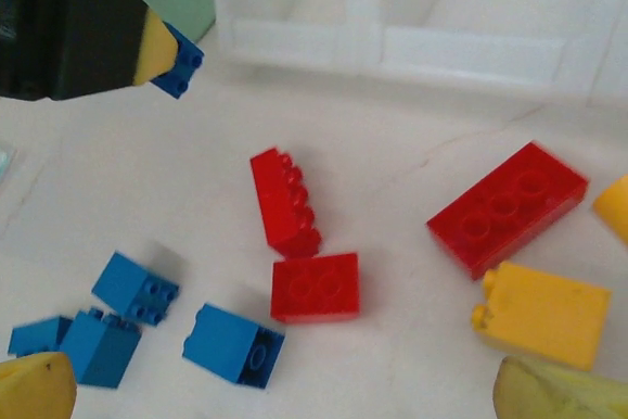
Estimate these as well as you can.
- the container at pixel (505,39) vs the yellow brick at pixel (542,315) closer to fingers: The yellow brick.
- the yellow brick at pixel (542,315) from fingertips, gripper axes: Right by 10.0 centimetres, down by 3.3 centimetres, forward by 6.2 centimetres.
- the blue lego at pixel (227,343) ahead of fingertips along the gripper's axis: 9.9 centimetres.
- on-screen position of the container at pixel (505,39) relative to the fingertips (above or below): Above.
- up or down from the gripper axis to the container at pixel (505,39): Up.
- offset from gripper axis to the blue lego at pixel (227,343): Left by 2.9 centimetres, down by 8.1 centimetres.
